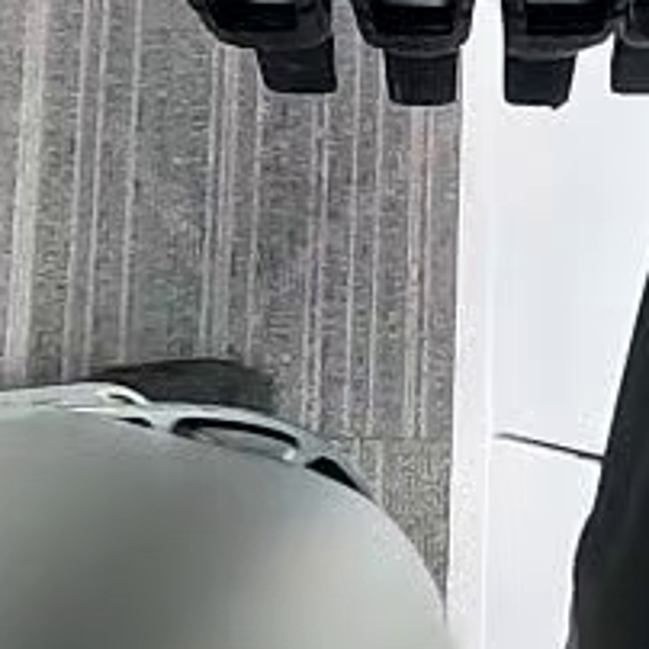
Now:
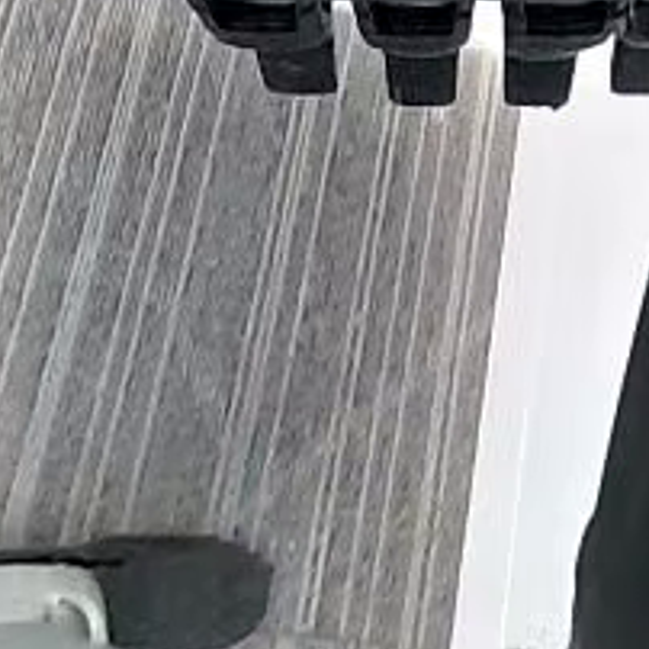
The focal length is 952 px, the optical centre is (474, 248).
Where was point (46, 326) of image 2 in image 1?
[6, 176]
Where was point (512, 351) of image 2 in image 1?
[477, 147]
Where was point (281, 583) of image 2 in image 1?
[281, 392]
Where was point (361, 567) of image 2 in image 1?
[356, 370]
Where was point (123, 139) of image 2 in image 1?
out of view
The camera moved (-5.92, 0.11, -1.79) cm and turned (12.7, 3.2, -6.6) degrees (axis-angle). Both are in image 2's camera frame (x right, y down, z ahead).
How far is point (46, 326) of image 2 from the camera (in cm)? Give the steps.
Match in image 1: (6, 176)
Lens distortion: small
Corrected for the turn = (6, 176) rotated by (-12.7, -3.2, 6.6) degrees = (-63, 330)
Disparity in x = -63 - 46 = -109 px
Pixels from centre = -63 - 474 = -537 px
Depth = (focal length × move right - pixels from centre × move ahead) / disparity = (952 × (-5.92) - (-537) × (-1.79)) / (-109) = (-5635.84 - 961.23) / (-109) = -6597.07 / (-109) = 60.5 cm
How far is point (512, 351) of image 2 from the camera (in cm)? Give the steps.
Match in image 1: (477, 147)
Lens distortion: small
Corrected for the turn = (477, 147) rotated by (-12.7, -3.2, 6.6) degrees = (423, 356)
Disparity in x = 423 - 512 = -89 px
Pixels from centre = 423 - 474 = -51 px
Depth = (focal length × move right - pixels from centre × move ahead) / disparity = (952 × (-5.92) - (-51) × (-1.79)) / (-89) = (-5635.84 - 91.29) / (-89) = -5727.13 / (-89) = 64.3 cm
